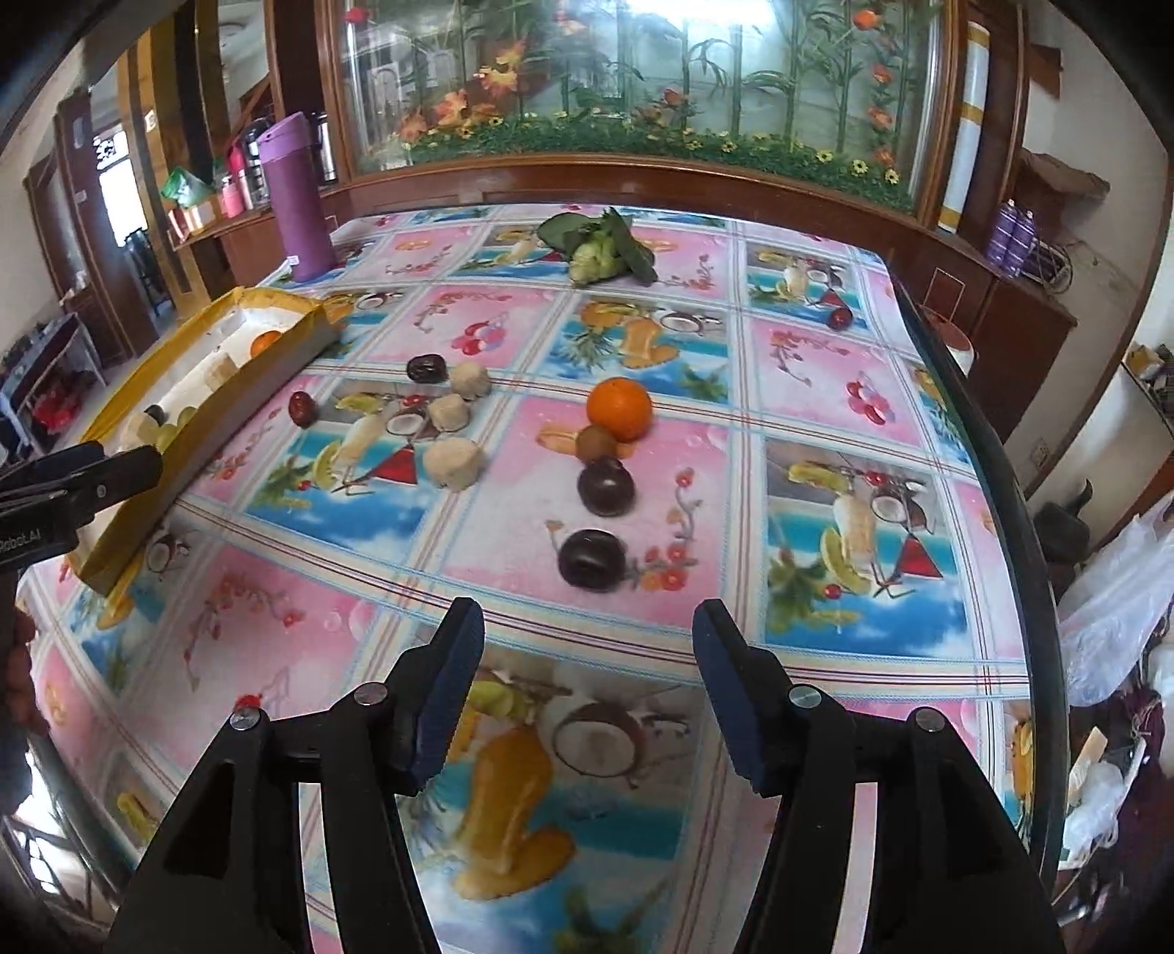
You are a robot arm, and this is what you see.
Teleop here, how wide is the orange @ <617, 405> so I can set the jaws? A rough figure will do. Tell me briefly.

Looks like 0.04 metres.

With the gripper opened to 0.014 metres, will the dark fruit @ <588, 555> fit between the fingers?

Nope

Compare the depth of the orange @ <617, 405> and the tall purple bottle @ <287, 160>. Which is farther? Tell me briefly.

The tall purple bottle is the farther one.

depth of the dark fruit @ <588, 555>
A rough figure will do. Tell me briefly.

0.18 metres, roughly.

